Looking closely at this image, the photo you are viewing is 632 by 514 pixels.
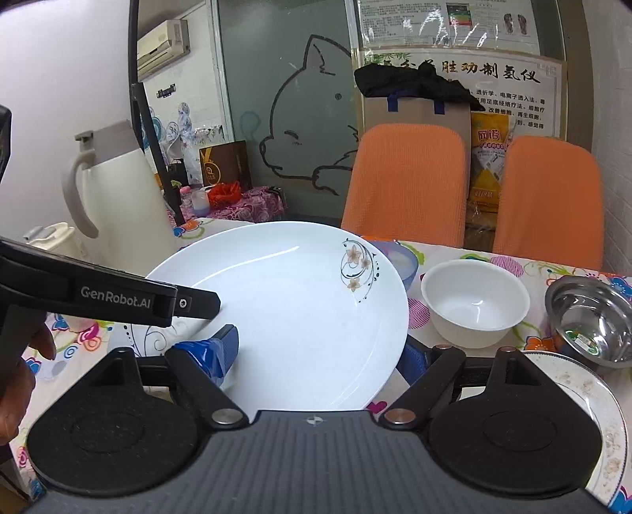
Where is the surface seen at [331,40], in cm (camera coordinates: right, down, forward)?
(6.9, -103.0, 111.1)

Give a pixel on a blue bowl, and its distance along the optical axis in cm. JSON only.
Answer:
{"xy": [403, 257], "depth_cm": 34.0}

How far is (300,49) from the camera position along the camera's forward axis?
1.200m

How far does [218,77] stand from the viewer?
1.476m

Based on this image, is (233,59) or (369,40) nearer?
(369,40)

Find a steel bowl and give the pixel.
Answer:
(589, 316)

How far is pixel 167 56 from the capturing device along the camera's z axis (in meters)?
1.442

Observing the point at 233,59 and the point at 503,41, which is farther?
the point at 233,59

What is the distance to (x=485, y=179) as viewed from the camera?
96.6 cm

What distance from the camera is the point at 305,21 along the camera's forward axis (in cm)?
110.4

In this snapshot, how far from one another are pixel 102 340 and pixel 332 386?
1.137 ft

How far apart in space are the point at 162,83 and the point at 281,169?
4.088 feet

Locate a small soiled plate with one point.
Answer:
[585, 395]

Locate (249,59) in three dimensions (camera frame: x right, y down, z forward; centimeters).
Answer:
(-37.3, -111.4, 134.3)

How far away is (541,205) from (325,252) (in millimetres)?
781

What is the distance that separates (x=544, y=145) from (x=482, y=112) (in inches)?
16.72

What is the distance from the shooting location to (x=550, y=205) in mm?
623

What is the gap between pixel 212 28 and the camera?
4.284 ft

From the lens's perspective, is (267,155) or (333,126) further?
(267,155)

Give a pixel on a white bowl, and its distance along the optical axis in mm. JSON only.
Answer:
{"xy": [474, 305], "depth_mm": 294}

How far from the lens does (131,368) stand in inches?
2.71
